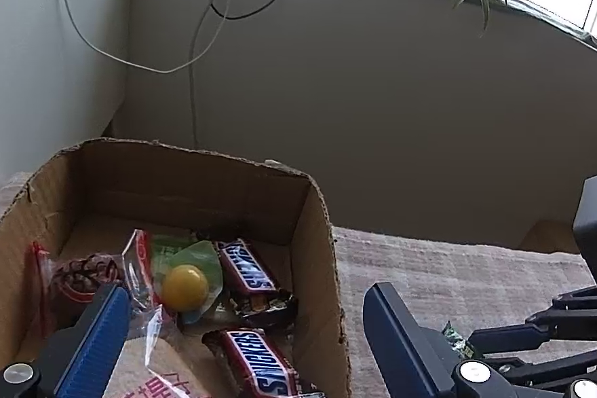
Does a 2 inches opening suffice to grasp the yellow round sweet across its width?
yes
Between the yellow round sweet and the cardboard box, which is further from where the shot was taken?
the cardboard box
